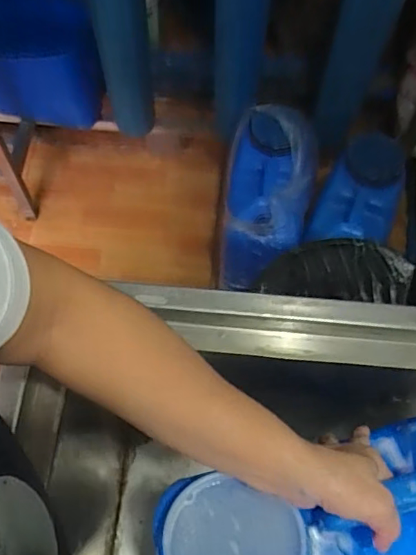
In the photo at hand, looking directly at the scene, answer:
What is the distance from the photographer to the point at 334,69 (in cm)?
123.3

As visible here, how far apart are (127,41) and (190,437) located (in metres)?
1.104

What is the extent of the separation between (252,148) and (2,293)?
99.0 centimetres

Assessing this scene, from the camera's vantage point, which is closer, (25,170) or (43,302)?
(43,302)

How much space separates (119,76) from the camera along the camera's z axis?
135.7 centimetres

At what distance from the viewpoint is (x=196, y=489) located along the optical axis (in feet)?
1.319

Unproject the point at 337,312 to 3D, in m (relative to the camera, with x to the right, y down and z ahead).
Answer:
(0.119, 0.035, 0.485)

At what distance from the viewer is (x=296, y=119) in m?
1.238

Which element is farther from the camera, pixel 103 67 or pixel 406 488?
pixel 103 67

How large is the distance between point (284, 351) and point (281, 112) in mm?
840

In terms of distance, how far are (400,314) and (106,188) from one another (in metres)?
1.317

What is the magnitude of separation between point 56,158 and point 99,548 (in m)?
1.236

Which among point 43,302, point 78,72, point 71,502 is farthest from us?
point 78,72

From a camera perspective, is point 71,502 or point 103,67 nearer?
point 71,502

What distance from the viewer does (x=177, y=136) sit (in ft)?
5.503

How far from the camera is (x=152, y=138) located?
5.579 feet

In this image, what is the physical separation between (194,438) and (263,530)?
0.363 ft

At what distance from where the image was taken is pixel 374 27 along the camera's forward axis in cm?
110.8

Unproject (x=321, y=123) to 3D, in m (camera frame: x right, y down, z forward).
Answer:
(0.271, -0.353, 1.340)

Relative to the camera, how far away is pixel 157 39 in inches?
73.68

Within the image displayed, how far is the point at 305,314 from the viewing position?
48.5 cm

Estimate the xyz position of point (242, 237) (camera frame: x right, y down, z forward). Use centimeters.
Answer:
(7.1, -7.4, 112.5)

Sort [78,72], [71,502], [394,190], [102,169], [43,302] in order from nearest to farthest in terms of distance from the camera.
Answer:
[43,302] → [71,502] → [394,190] → [78,72] → [102,169]
